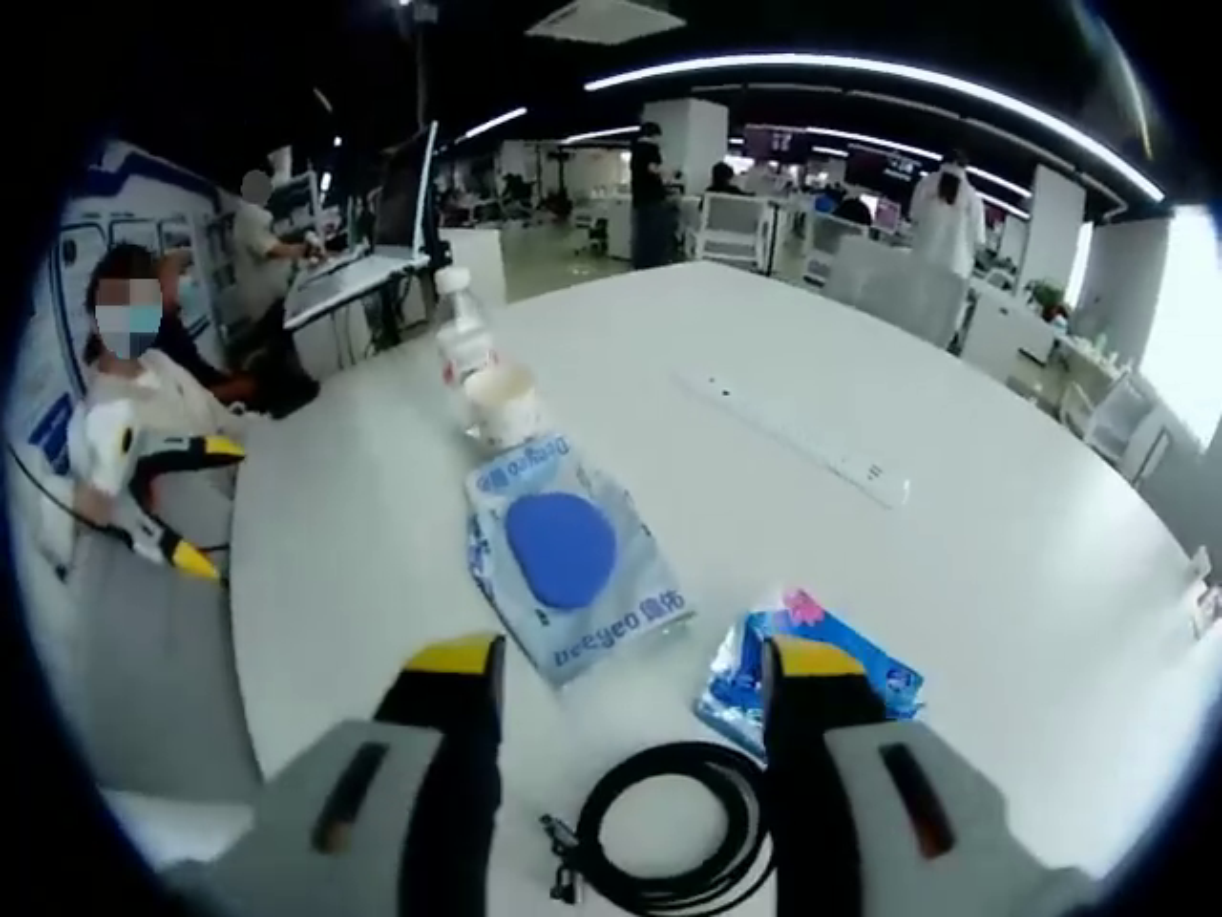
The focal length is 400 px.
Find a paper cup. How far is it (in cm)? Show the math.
Location: (503, 396)
Edges: (474, 416), (538, 394)
Apparent span = √((538 - 474)² + (416 - 394)²) = 68 px
Actual span ≈ 5.8 cm
Distance = focal length × actual span / apparent span = 400 × 5.8 / 68 = 34.1 cm
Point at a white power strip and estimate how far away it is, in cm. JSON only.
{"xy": [867, 476], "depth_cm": 35.9}
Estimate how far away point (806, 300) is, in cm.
79.4
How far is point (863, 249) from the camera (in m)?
0.943
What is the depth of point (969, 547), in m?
0.280
